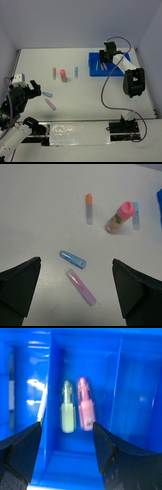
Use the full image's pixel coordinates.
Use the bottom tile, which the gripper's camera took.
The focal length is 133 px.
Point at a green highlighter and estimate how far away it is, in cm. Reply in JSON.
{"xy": [68, 414], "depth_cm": 21.0}
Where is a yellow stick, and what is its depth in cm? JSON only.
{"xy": [42, 404], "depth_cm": 22.7}
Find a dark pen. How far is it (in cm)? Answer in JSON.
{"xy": [11, 399], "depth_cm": 22.4}
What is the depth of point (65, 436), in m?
0.237
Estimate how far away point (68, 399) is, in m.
0.209
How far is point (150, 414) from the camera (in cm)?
21.7
